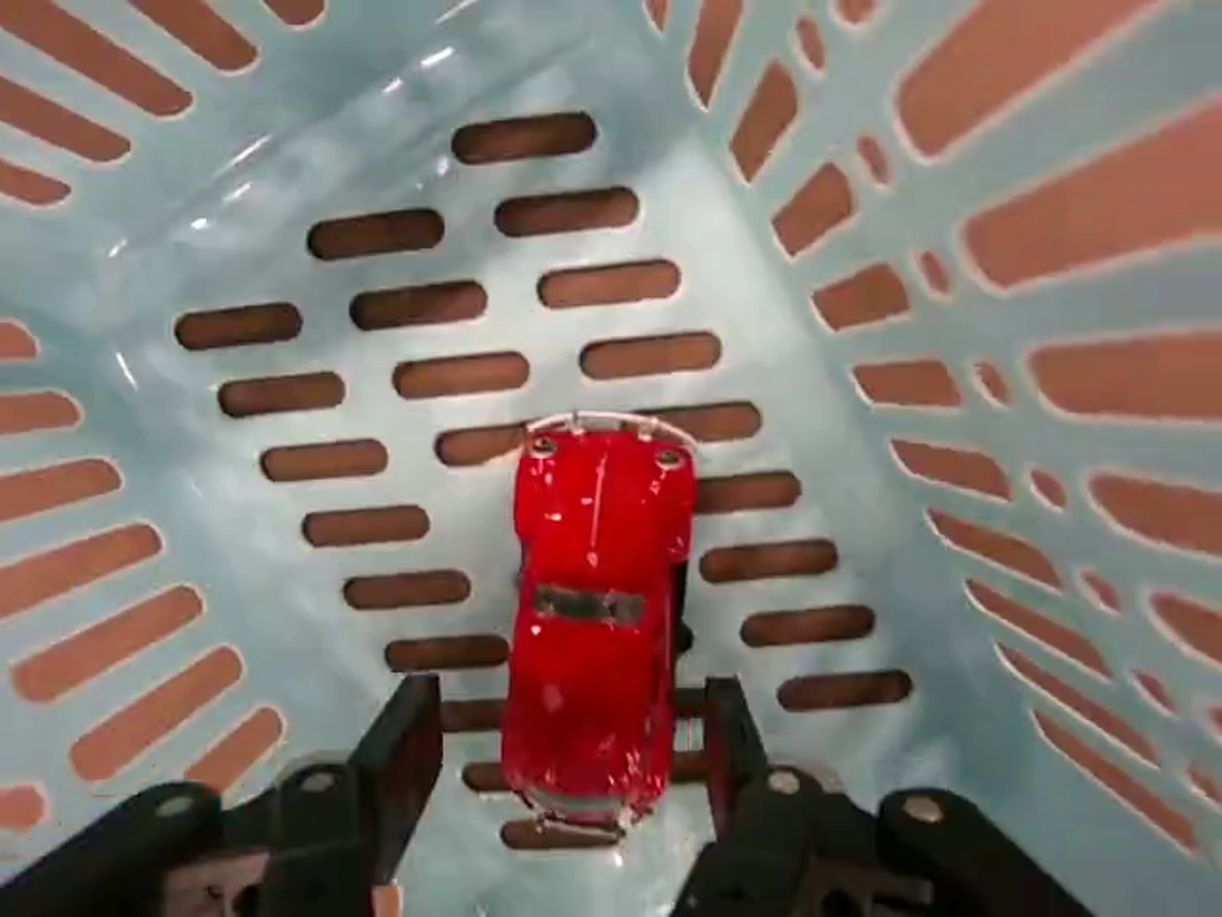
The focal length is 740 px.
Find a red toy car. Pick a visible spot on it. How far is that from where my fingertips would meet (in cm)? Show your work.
Where the fingertips would meet: at (575, 709), depth ≈ 15.6 cm
Red toy car: at (594, 623), depth ≈ 16.7 cm
Ahead = object depth − fingertip depth = 16.7 − 15.6 = 1.1 cm
Right of the fingertips ≈ 0.4 cm
Down from the fingertips ≈ -1.6 cm
Total distance = √(ahead² + right² + down²) = √(1.1² + 0.4² + (-1.6)²) = 2.0 cm
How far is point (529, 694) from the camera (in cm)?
17.0
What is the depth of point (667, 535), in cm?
17.5
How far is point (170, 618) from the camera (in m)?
0.18
